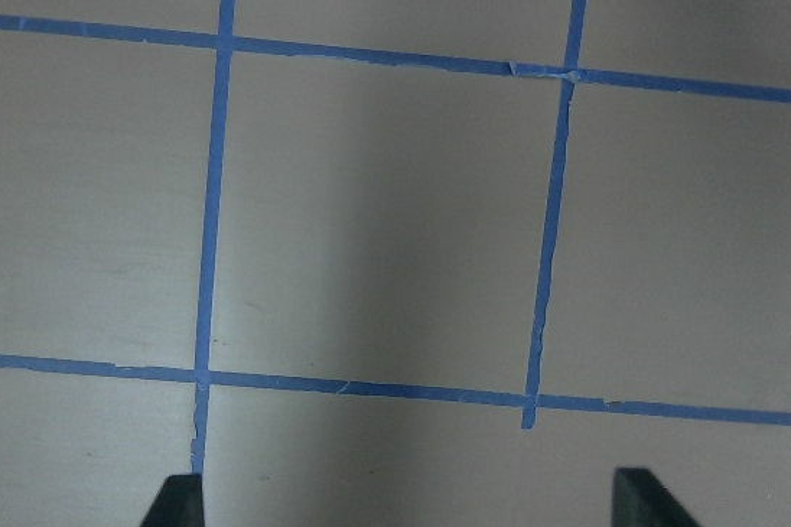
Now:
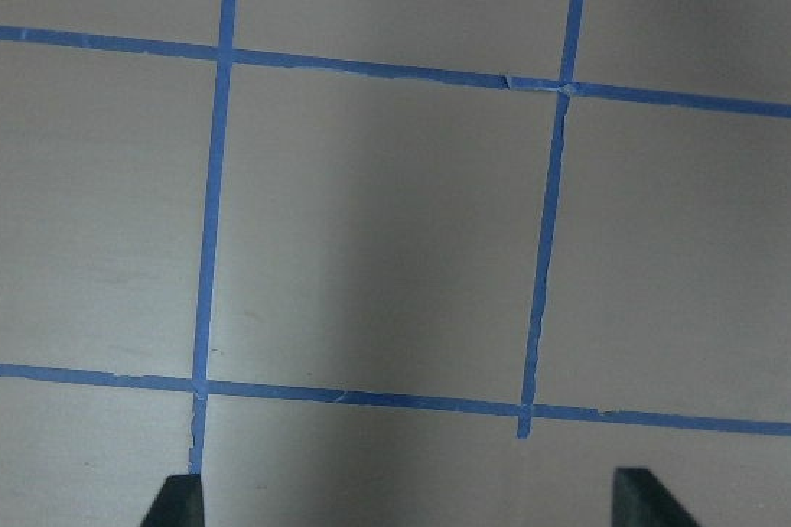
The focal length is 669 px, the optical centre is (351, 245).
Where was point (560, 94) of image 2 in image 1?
[565, 81]
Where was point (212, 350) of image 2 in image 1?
[214, 340]
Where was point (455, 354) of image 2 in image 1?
[458, 344]
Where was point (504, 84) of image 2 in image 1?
[508, 71]
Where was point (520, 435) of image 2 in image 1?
[524, 425]
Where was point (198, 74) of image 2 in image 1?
[198, 62]
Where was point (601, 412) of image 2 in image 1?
[606, 402]
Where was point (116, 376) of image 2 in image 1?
[118, 367]
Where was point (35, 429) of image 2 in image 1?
[37, 420]
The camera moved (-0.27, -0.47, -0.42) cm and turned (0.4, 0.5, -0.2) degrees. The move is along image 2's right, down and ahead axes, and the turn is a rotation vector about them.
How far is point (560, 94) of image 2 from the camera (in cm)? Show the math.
Match in image 1: (565, 81)
Lens distortion: small
Corrected for the turn = (565, 81) rotated by (-0.4, -0.5, 0.2) degrees = (559, 87)
Disparity in y = 87 - 94 = -7 px, too small to triangulate
Estimated depth ~ 48.7 cm
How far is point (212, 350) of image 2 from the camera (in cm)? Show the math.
Match in image 1: (214, 340)
Lens distortion: small
Corrected for the turn = (214, 340) rotated by (-0.4, -0.5, 0.2) degrees = (207, 344)
Disparity in y = 344 - 350 = -6 px, too small to triangulate
Estimated depth ~ 49.2 cm
